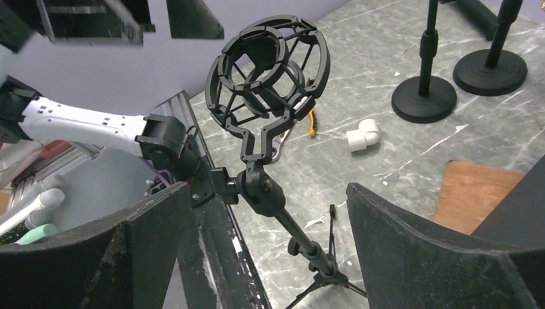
- sideways move needed to align with the white pipe elbow at x=364, y=136? In cm, please.
- Right by 15.6 centimetres
- How far does the hand need to go straight ahead to be even with the white pipe elbow at x=364, y=136? In cm, please.
- Around 25.5 centimetres
- Along the approach direction, how far is the wooden board at x=477, y=185 past the fingertips? In cm, please.
- Around 14.1 centimetres
- how much do we shift the wrist sideways to center the fingers on the wooden board at x=477, y=185
In cm, please.
- Right by 29.4 centimetres
